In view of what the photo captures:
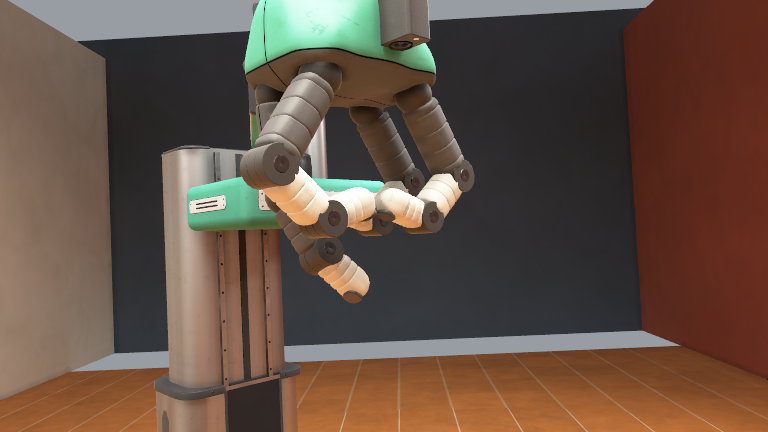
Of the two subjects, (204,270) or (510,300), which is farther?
(510,300)

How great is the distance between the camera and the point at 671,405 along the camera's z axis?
3.20 metres

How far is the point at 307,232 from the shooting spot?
24.4 centimetres

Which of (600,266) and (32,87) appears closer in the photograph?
(32,87)

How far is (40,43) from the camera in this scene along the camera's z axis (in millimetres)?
4690

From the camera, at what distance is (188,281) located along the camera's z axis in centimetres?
116.3

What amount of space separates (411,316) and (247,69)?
541.1 centimetres

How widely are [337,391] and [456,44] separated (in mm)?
3598

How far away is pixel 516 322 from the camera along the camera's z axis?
552.8 centimetres

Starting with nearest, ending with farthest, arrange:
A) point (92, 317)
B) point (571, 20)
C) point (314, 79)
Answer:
point (314, 79) < point (92, 317) < point (571, 20)

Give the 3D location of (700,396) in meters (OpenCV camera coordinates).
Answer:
(1.886, 1.076, 3.339)

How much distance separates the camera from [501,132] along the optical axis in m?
5.60

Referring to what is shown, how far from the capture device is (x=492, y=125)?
560.4cm

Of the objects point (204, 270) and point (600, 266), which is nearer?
point (204, 270)

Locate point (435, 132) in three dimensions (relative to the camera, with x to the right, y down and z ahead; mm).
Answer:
(27, -43, 290)

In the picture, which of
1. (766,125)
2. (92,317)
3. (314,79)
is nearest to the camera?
(314,79)

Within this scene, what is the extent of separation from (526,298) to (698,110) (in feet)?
7.47

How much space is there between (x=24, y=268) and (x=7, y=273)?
191 millimetres

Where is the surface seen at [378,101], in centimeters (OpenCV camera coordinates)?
(-0.3, -6.1, 29.7)

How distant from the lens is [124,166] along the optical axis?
5.70 m

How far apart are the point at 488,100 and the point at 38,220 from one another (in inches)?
164.22

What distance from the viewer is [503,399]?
136.56 inches

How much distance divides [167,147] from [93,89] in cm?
86.7
